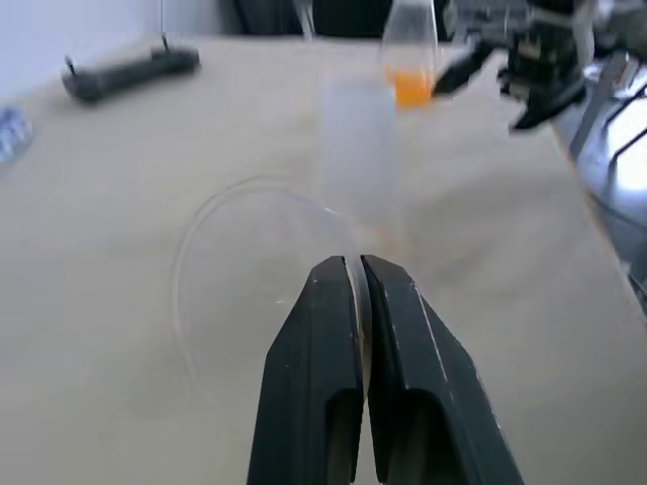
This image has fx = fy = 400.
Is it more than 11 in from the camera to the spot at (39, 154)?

Yes

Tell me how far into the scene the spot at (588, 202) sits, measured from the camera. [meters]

0.358 m.

